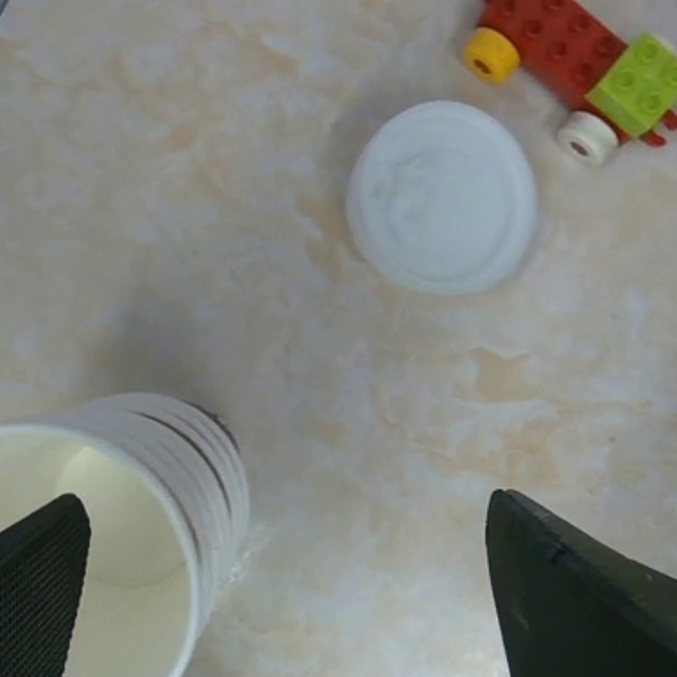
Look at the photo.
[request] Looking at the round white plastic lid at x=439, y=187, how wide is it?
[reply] 93 millimeters
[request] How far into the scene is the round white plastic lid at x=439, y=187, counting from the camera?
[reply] 377 millimeters
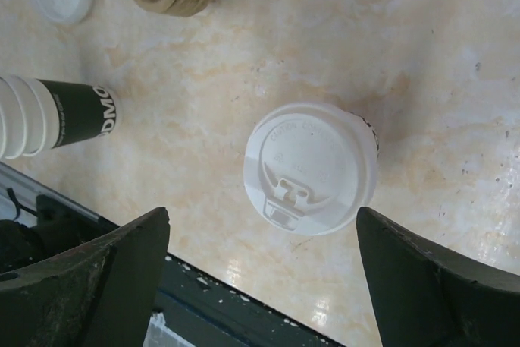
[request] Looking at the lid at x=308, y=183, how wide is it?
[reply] 81 millimeters
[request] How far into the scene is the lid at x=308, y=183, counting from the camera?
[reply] 205 millimeters
